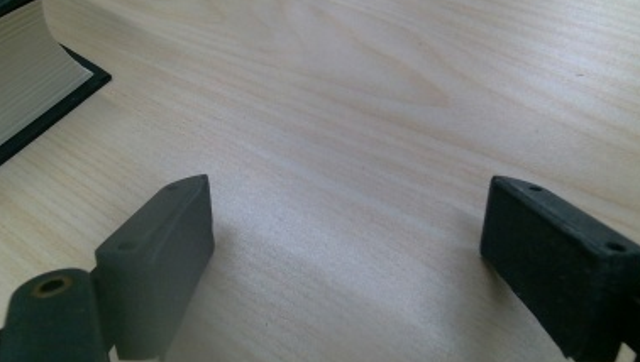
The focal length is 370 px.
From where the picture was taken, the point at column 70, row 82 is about 12.6 centimetres away.
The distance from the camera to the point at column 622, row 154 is 12.0 centimetres.
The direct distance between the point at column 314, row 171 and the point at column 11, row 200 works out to 9.4 centimetres.
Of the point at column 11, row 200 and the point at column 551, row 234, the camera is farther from the point at column 11, row 200.
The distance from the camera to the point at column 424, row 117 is 12.7 centimetres.
